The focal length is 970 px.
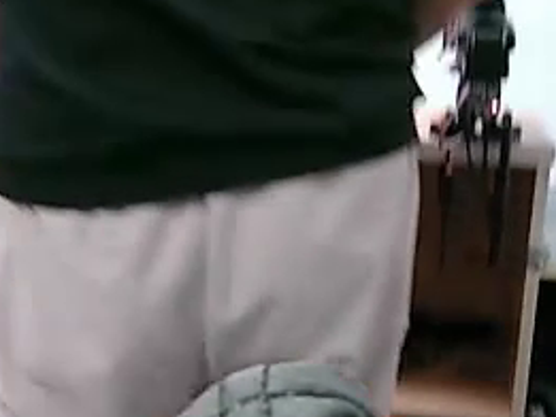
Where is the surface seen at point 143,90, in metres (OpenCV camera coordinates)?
(-0.085, -0.074, 0.621)

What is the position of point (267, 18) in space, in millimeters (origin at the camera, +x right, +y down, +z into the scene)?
(-7, -116, 609)

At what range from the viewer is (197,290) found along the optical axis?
2.190 feet

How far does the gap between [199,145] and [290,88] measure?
0.069 metres

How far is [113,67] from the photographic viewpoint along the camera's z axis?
621 millimetres

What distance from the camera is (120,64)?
2.033ft

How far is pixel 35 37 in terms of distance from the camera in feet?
2.062

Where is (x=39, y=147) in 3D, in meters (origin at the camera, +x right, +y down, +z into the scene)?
(-0.158, -0.040, 0.648)

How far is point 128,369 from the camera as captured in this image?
0.674 meters

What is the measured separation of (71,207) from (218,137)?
114mm

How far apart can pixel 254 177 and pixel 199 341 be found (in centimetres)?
12.7

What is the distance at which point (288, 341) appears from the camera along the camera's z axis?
2.218ft

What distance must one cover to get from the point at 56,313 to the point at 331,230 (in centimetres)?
20.3

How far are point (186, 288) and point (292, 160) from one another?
0.114 m

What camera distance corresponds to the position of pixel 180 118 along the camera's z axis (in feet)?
2.041

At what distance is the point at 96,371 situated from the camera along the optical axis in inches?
26.68

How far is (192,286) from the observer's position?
66.5cm

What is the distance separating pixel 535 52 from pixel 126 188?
1.171 meters
